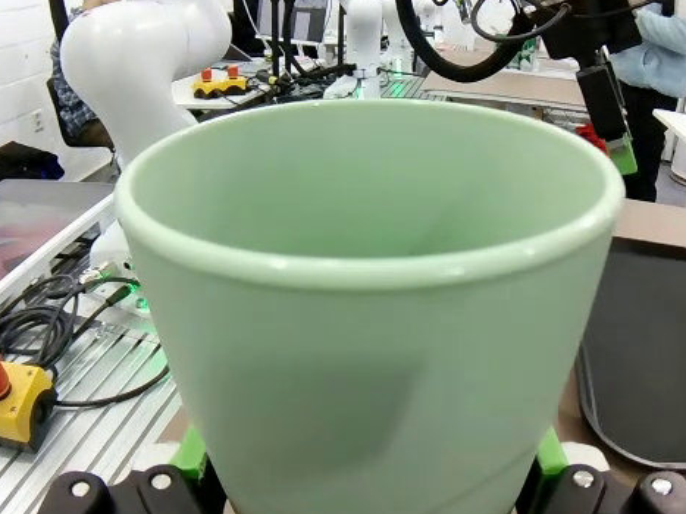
the surface at (404,229) depth beyond the tumbler at pixel (370,319): 7.1 cm
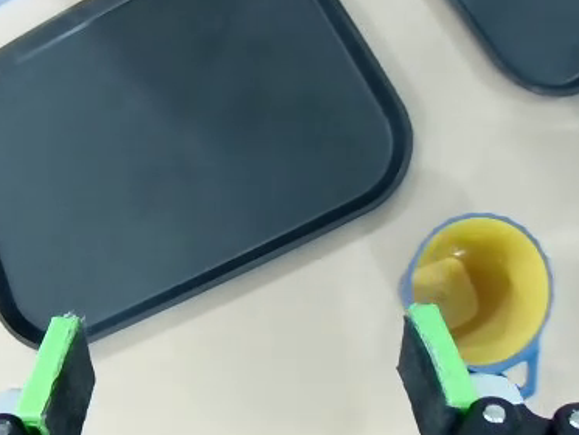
the surface at (89,72) depth beyond the mug at pixel (478,285): 6.8 cm
